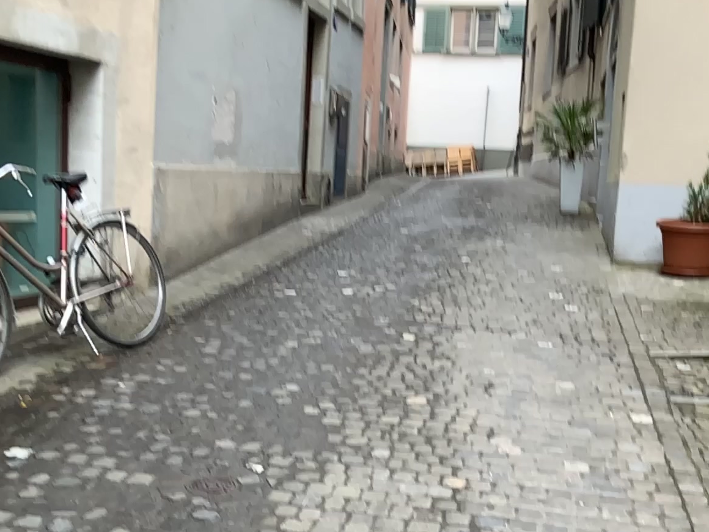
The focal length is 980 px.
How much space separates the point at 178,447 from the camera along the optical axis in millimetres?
3796

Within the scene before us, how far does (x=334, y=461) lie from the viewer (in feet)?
12.2

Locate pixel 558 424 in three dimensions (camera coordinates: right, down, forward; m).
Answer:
(0.90, 0.70, 4.27)

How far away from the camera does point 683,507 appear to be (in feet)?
11.3

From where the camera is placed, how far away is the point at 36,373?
465 centimetres

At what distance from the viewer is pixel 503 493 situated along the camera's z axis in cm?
348

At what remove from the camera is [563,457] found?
3.87 meters

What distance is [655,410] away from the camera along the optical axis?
454cm

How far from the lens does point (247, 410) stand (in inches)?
169

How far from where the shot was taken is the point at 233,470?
359 cm
